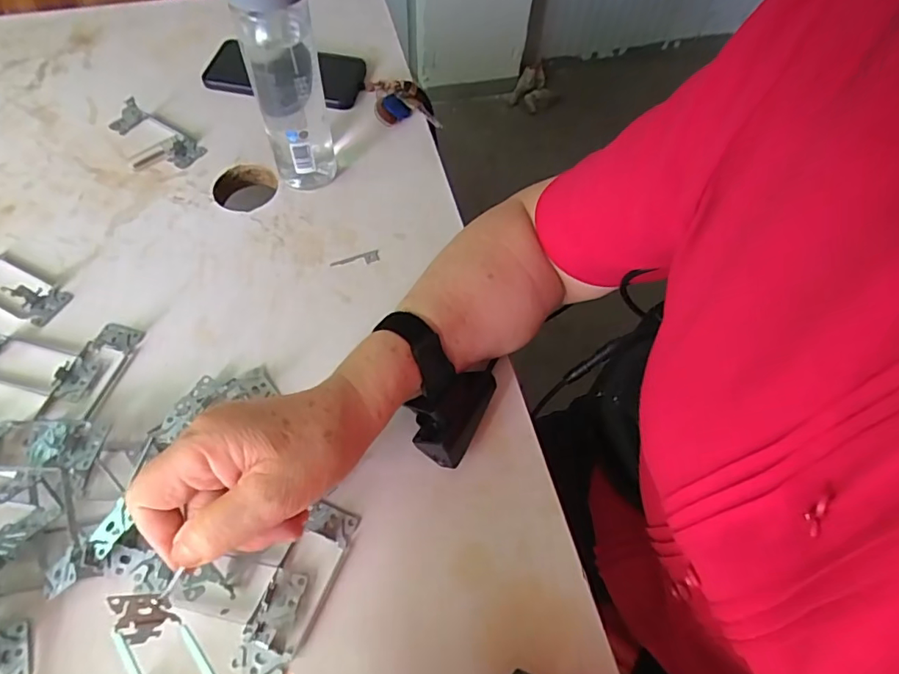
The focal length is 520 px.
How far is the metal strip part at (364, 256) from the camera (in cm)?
46.4
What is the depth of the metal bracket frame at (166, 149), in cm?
51.7
